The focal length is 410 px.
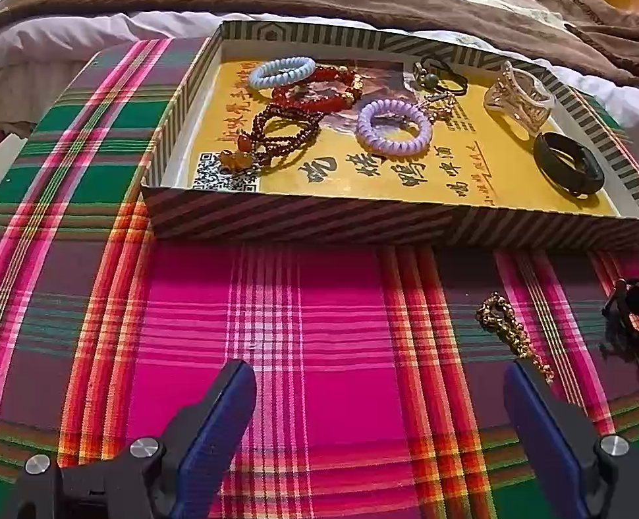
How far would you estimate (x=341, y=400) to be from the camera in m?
0.153

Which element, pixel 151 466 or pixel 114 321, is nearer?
pixel 151 466

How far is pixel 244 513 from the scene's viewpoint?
12.2cm

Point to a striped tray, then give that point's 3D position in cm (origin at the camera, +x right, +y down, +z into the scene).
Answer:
(387, 223), at (3.2, -1.7, 19.0)

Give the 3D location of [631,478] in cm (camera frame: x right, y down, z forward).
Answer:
(5.9, 4.4, 5.3)

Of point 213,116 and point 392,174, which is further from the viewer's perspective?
point 213,116

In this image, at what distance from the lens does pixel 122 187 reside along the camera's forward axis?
21.5 centimetres

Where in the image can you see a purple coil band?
(394, 126)

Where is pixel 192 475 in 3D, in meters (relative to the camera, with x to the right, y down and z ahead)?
(-0.029, 0.045, 0.075)

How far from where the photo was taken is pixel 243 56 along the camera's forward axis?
1.074ft

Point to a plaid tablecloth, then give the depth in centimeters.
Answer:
[321,309], 17.9 centimeters

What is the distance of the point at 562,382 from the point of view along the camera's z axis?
16.2 centimetres

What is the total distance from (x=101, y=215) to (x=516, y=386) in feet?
0.694

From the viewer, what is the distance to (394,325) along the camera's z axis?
17.7 cm

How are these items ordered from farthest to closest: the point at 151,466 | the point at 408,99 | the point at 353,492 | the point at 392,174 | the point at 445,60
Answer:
the point at 445,60
the point at 408,99
the point at 392,174
the point at 353,492
the point at 151,466

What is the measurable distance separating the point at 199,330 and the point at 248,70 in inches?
9.28

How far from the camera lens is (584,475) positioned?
0.059 meters

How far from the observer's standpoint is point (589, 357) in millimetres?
171

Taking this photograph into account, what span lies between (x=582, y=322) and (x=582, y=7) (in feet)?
4.971

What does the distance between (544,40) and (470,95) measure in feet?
2.187
